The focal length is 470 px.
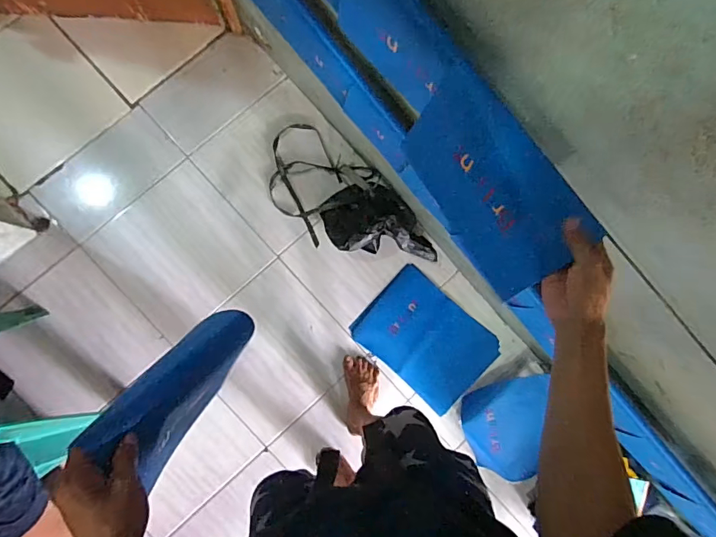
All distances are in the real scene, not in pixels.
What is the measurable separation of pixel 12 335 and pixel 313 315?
2.706 ft

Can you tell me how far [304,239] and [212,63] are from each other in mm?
582

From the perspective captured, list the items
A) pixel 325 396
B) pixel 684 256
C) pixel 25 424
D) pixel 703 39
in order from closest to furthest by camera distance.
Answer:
pixel 703 39 < pixel 684 256 < pixel 25 424 < pixel 325 396

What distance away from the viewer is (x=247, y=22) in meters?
1.43

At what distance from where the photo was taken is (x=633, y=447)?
3.090ft

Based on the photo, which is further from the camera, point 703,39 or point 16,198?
point 16,198

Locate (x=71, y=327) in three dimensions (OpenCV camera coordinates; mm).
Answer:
(-795, 172, 1394)

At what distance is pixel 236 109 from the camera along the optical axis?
4.882 ft

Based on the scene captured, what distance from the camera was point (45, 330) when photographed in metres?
1.40

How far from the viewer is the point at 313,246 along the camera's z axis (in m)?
1.45

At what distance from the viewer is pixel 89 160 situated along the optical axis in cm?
145.6

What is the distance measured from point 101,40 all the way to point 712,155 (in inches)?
62.97

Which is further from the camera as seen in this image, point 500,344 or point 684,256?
point 500,344

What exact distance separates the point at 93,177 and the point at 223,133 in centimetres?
38.9

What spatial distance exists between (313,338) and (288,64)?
0.83 metres

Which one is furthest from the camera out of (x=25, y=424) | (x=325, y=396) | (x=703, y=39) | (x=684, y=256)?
(x=325, y=396)

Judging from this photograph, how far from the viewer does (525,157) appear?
576 millimetres

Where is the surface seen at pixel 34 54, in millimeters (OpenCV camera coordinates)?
(-915, -606, 1479)

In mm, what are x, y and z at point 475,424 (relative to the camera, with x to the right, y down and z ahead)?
(357, 471, 1352)

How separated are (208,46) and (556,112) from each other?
1.23 m

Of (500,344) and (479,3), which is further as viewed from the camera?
(500,344)

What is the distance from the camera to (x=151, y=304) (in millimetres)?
1405

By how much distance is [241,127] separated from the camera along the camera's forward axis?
58.49 inches
